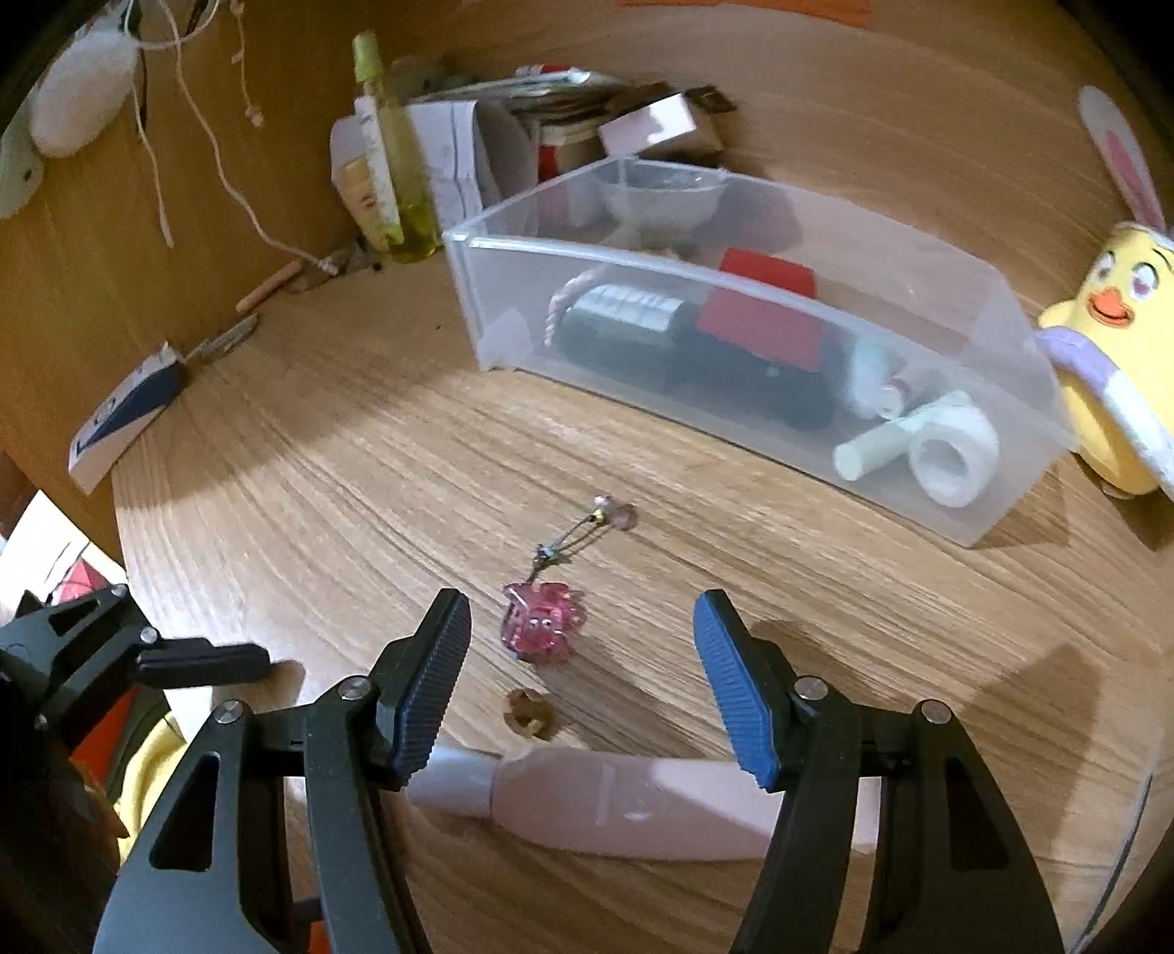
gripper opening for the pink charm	26 millimeters
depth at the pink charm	142 millimeters
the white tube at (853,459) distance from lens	151 millimeters
